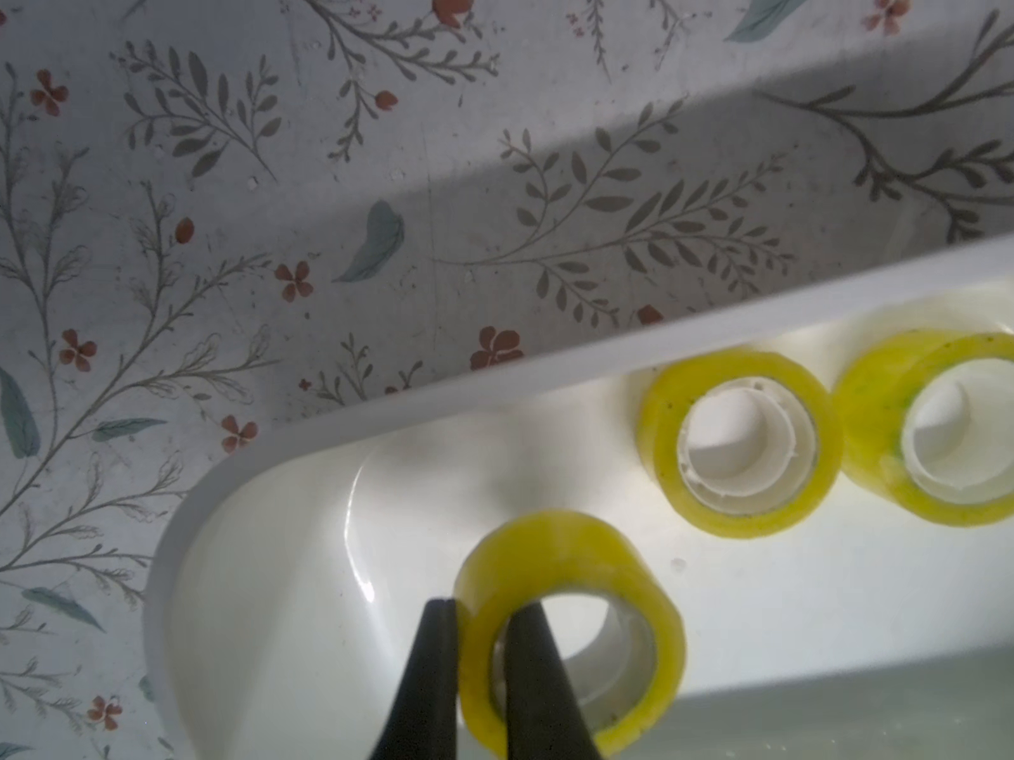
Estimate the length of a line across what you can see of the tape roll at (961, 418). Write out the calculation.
Real size ≈ 4.9 cm
Opposite edges: (956, 330), (956, 525)
Size in the image = 525 - 330 = 195 px
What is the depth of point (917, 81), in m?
0.11
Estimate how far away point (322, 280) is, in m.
0.14
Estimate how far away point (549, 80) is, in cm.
12.0
